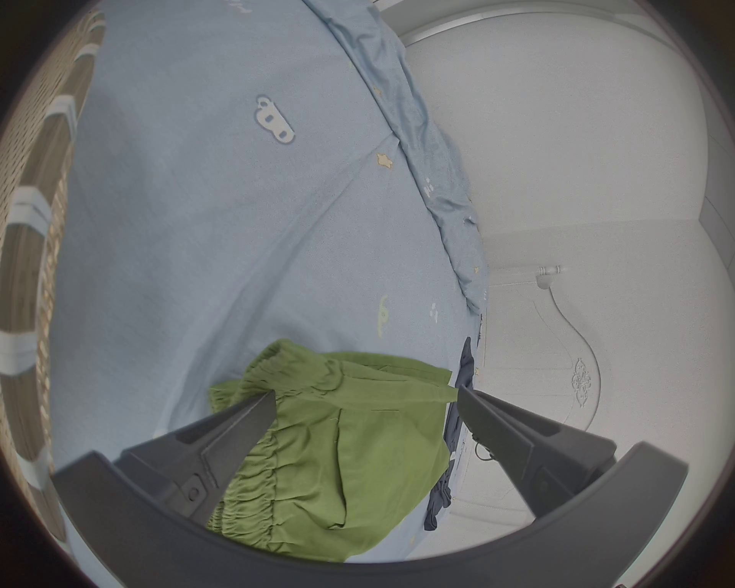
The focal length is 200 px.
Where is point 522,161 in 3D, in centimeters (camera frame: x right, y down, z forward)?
(104.4, -89.4, 96.0)

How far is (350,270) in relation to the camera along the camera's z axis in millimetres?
202

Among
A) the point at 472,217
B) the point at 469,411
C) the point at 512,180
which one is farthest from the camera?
the point at 512,180

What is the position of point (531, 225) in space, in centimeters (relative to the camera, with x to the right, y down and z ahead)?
(135.0, -56.7, 128.9)

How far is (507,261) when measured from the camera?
50.24 inches

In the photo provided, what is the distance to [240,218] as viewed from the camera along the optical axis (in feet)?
0.369

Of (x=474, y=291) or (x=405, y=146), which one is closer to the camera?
(x=405, y=146)

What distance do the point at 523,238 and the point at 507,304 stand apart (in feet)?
2.327

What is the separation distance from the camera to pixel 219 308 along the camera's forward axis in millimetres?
100

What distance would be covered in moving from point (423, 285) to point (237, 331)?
0.322m

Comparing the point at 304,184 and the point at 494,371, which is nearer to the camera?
the point at 304,184

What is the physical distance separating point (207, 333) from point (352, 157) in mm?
237

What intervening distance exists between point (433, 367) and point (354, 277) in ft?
0.933

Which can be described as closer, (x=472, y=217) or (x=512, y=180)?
(x=472, y=217)

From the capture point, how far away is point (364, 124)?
24.4 centimetres

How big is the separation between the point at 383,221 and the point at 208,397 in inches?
10.34

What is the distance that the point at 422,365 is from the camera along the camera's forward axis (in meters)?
0.330

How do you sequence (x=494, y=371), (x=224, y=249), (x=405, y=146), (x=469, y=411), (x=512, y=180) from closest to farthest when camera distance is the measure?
(x=469, y=411) → (x=224, y=249) → (x=405, y=146) → (x=494, y=371) → (x=512, y=180)

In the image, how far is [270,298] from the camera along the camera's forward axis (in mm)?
130

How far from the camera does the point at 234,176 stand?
4.23 inches

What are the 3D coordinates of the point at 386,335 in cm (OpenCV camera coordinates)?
(2.4, 5.3, 24.9)

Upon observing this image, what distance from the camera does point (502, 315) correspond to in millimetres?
1020

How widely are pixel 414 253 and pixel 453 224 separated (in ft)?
0.792
